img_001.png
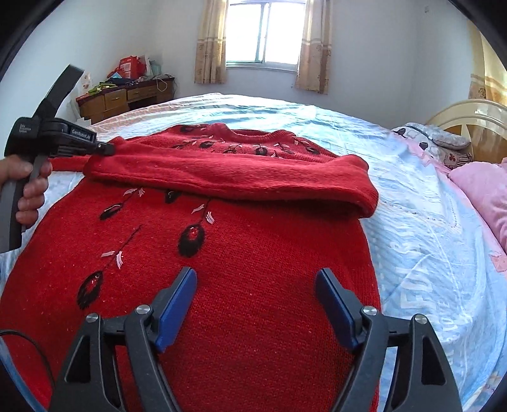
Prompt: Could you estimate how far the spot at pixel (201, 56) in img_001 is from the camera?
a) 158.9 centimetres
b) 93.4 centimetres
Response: a)

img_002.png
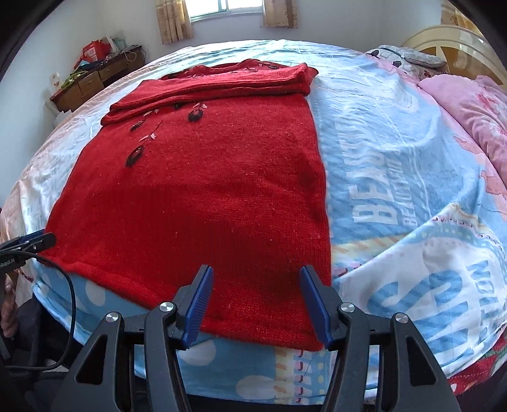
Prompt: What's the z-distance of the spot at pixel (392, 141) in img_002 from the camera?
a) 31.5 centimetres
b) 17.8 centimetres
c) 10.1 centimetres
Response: b)

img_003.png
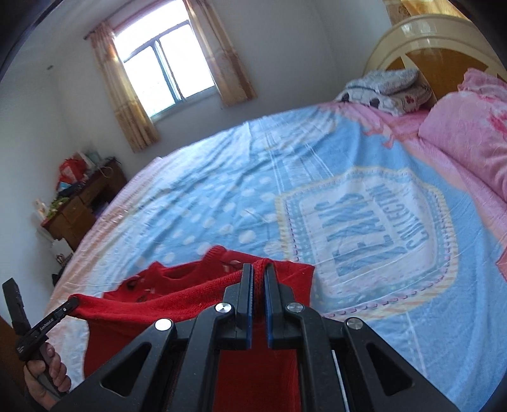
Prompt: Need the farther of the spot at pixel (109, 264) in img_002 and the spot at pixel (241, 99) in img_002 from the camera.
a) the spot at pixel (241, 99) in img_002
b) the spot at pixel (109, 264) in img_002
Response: a)

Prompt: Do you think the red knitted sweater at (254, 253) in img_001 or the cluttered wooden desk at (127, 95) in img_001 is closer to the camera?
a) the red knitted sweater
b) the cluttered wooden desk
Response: a)

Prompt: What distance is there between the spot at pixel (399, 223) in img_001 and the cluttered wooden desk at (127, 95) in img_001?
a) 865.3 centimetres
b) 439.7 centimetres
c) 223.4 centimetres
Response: c)

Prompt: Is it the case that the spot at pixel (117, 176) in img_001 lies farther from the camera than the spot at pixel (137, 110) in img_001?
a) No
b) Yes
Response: a)

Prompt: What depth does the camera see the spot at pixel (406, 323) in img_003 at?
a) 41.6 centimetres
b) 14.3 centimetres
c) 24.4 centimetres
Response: b)

